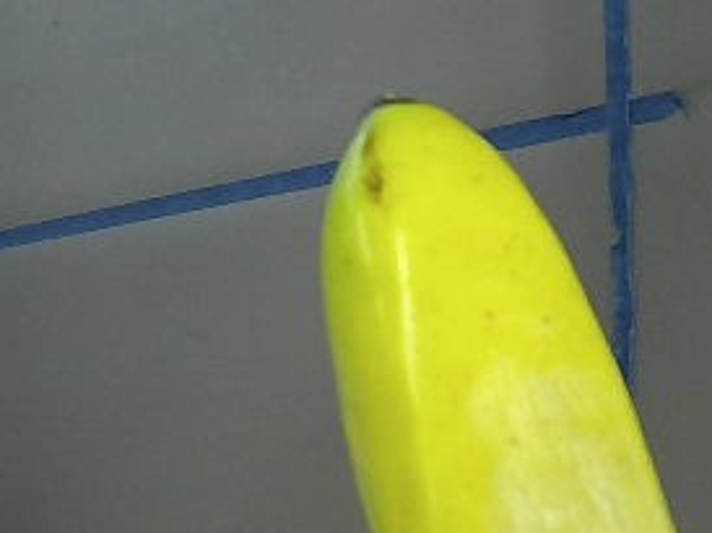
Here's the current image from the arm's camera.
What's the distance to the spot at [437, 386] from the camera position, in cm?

About 13.5 cm

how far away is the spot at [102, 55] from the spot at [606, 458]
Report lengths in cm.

About 53.1 cm

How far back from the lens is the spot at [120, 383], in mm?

About 577 mm

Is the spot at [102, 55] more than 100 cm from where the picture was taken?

No

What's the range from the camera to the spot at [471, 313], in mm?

About 140 mm

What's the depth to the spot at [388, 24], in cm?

About 50.9 cm

